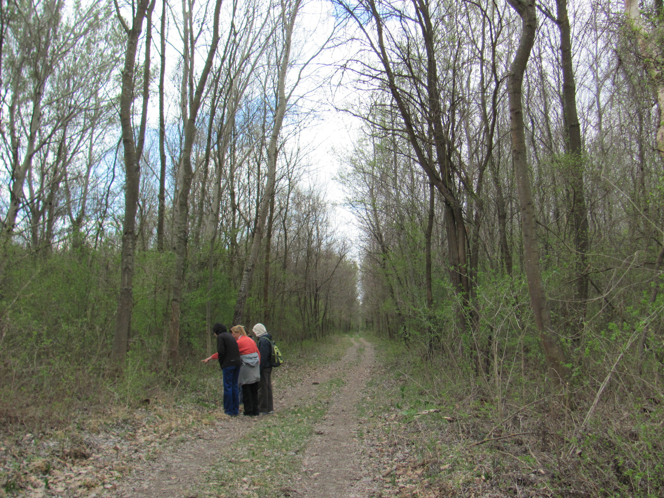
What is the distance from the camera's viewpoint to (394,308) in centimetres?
1745

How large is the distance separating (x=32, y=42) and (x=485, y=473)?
15.4m

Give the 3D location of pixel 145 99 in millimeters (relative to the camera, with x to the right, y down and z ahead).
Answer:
(-5106, -4084, 10883)

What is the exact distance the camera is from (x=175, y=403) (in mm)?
7676

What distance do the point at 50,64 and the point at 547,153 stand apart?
15229mm

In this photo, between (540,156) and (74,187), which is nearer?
(540,156)

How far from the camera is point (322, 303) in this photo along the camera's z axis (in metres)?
37.3

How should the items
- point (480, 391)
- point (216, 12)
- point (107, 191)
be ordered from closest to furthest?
point (480, 391)
point (216, 12)
point (107, 191)

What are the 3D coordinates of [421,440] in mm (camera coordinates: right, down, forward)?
(1180, 2516, 5223)

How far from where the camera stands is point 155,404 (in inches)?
288

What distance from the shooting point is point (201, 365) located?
38.8 feet

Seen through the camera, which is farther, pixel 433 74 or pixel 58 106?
pixel 58 106

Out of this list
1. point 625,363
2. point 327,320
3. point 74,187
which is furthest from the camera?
point 327,320

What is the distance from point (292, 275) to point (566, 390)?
18891 millimetres

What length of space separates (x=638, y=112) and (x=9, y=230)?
510 inches

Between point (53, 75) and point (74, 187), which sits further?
point (74, 187)

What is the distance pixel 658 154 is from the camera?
22.5 feet

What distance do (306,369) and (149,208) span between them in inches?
642

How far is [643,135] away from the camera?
914 centimetres

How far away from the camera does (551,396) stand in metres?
4.79

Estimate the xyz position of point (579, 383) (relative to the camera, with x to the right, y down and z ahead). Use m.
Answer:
(3.41, 1.86, 5.48)

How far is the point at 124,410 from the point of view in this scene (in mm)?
6352

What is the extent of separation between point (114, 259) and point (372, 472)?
912 cm
